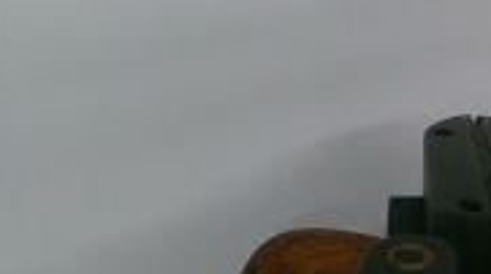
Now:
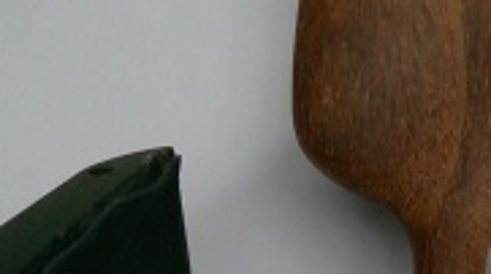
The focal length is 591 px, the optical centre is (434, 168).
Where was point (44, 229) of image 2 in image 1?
on the gripper
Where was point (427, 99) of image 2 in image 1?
out of view
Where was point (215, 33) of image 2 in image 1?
out of view
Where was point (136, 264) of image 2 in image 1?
on the gripper
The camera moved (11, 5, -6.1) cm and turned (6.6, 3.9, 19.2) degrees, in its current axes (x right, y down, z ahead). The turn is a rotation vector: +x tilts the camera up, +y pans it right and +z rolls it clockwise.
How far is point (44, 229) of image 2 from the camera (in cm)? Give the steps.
In image 1: it moves with the camera, so can't triangulate
Depth ≈ 6.5 cm
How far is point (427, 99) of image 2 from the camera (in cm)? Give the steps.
In image 1: out of view, so can't triangulate
Depth ≈ 14.4 cm
